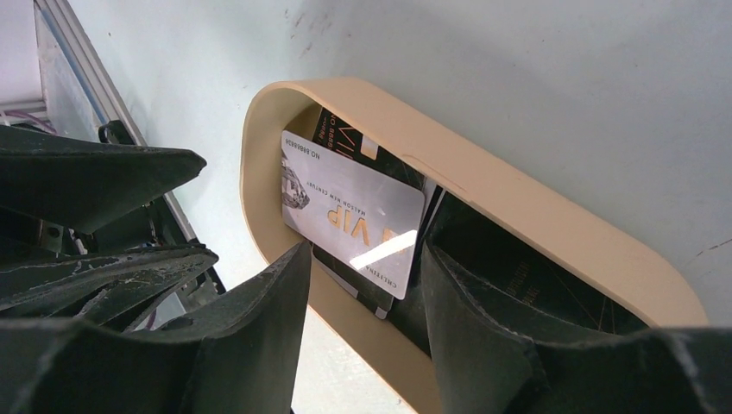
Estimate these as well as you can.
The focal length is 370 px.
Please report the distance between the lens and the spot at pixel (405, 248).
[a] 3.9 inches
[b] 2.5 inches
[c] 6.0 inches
c
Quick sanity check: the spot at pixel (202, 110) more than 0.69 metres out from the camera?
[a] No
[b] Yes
a
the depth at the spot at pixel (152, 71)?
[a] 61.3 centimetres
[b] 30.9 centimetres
b
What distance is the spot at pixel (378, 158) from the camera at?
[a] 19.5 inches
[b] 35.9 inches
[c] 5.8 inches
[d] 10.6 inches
c
